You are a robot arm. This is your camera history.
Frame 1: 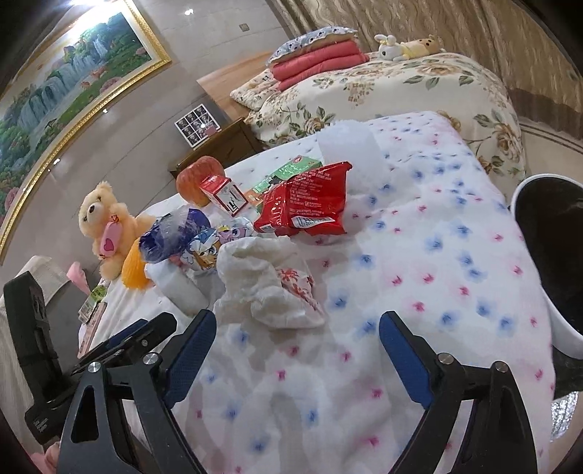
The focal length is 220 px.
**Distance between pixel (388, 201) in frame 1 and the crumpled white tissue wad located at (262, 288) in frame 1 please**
5 in

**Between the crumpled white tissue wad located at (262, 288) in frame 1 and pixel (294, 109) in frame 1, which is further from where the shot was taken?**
pixel (294, 109) in frame 1

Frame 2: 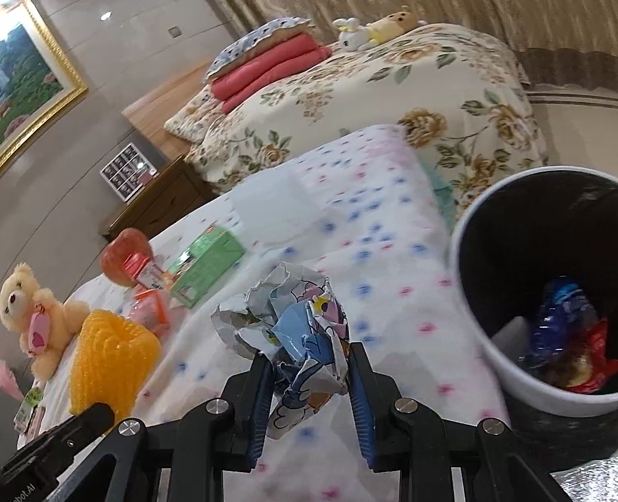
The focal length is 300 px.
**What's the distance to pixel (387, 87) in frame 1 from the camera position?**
25 in

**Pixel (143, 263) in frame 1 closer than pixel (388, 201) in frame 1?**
nope

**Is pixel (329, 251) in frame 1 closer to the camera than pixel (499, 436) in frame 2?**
nope

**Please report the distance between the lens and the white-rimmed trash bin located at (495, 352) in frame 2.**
5 in

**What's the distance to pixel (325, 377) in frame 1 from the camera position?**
4 in

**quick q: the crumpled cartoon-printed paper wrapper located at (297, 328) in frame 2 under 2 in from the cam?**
nope

